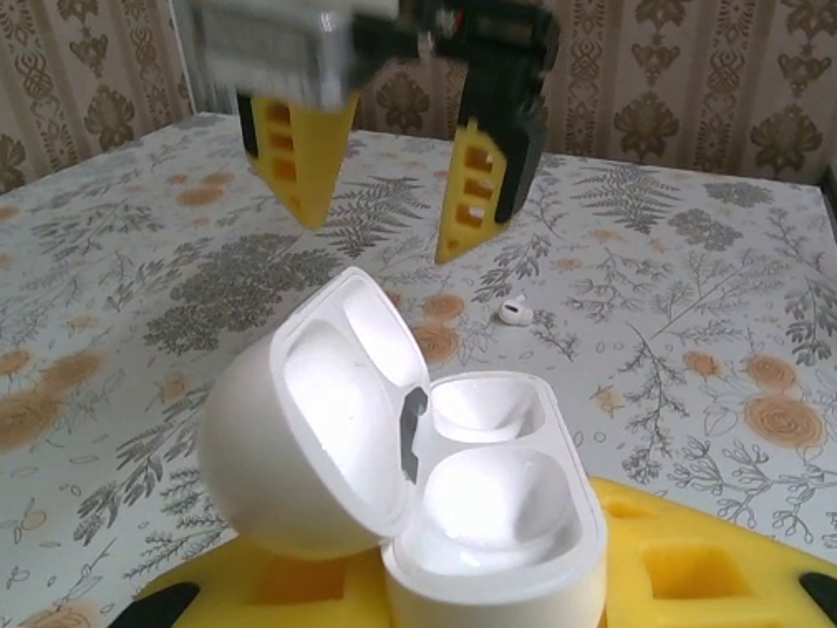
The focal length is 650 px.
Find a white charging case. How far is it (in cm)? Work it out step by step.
Position in the image: (335, 453)
Edges: (255, 345), (597, 626)
Apparent size = sqrt((597 - 255)^2 + (626 - 345)^2) = 443 px
Physical size: about 4.0 cm
Distance from the camera = focal length * physical size / apparent size = 650 * 4.0 / 443 = 5.9 cm
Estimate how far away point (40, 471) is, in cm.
30.2
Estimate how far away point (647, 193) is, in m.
0.589
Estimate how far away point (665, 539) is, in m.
0.070
